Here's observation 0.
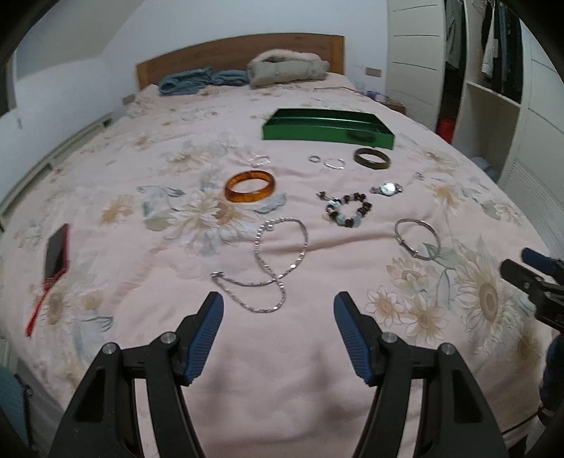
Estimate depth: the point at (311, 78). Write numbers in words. One hundred fifteen centimetres
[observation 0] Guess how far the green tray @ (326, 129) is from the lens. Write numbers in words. Forty-one centimetres
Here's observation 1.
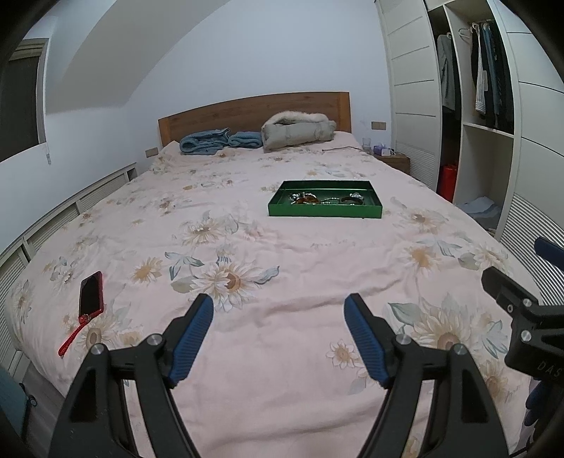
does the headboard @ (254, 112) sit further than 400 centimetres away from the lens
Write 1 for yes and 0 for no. 0
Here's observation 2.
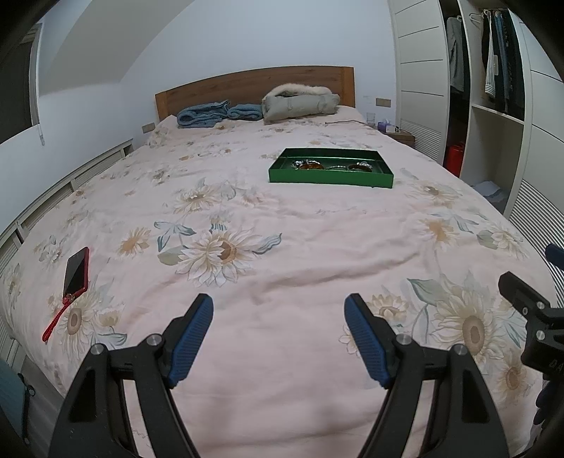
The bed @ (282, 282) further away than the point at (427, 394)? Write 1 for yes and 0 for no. 1
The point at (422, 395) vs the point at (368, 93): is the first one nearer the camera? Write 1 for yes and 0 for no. 1
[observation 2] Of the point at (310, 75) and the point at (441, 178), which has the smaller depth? The point at (441, 178)
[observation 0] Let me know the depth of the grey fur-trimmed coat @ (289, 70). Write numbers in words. One hundred ten centimetres
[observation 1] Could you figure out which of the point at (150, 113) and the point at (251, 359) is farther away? The point at (150, 113)
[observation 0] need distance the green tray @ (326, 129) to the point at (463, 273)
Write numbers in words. Thirty-eight centimetres
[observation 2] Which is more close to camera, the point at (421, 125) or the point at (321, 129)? The point at (321, 129)
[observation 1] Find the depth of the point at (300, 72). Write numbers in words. One hundred fifty-seven centimetres
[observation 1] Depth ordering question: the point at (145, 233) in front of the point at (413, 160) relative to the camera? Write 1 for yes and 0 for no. 1
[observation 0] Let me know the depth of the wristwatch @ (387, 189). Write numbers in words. Thirty centimetres
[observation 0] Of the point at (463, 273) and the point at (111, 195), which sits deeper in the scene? The point at (111, 195)
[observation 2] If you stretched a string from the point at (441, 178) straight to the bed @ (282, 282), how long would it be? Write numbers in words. Fifty-six centimetres
